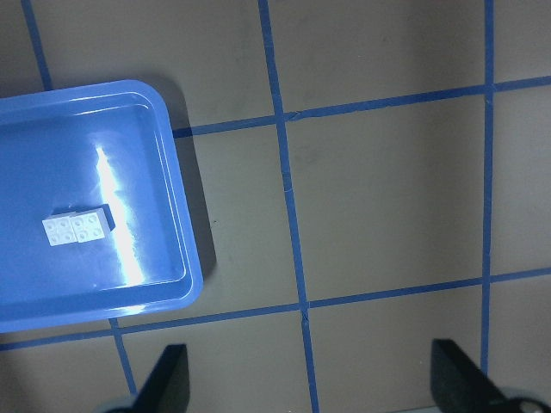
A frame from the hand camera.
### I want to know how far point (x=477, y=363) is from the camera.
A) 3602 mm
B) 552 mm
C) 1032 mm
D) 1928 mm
B)

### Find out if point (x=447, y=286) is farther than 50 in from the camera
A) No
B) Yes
A)

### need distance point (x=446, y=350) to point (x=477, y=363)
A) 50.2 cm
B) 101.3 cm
A)

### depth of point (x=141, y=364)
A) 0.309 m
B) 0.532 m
B)

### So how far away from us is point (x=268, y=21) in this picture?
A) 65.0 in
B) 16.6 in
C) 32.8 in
B)

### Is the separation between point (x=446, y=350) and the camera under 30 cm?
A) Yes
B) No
A)

